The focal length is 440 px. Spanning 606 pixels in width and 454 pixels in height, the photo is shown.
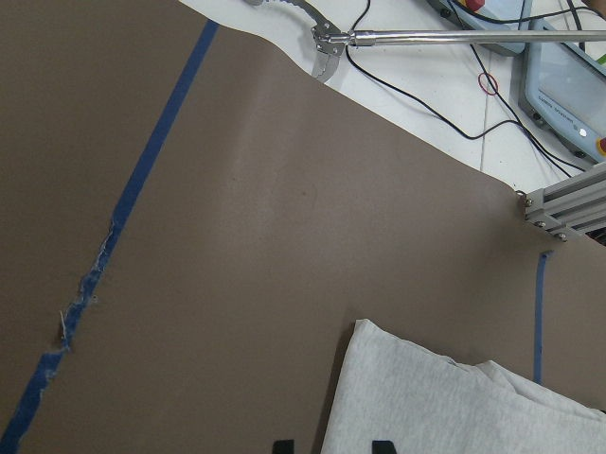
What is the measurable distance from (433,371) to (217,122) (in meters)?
0.269

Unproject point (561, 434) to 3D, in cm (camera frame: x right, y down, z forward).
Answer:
(24.1, 19.2, 41.0)

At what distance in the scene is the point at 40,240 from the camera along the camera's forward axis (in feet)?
0.889

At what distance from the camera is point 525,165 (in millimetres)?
686

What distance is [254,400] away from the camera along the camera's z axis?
299 millimetres

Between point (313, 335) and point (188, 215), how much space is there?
0.422 ft

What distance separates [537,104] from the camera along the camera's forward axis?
2.302 feet

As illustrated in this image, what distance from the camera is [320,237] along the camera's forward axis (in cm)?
36.1

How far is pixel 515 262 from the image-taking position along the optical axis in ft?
1.489

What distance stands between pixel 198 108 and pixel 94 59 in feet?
0.263

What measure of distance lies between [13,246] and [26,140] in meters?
0.071

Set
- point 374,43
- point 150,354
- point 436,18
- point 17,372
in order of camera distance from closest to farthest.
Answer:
1. point 17,372
2. point 150,354
3. point 374,43
4. point 436,18

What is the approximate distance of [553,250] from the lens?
0.485 m

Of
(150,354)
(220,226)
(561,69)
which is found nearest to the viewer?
(150,354)

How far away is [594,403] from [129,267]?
0.464 meters

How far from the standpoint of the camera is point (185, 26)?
0.363 m

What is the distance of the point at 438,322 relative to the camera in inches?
15.30

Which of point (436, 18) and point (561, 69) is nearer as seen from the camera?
point (436, 18)

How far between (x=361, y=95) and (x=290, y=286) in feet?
1.113

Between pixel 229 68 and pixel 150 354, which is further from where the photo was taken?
pixel 229 68

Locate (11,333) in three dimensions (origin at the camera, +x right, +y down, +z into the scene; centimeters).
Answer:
(-16.7, 5.9, 25.1)

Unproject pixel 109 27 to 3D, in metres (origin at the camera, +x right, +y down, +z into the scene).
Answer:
(-0.147, -0.153, 0.333)

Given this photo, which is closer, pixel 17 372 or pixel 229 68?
pixel 17 372
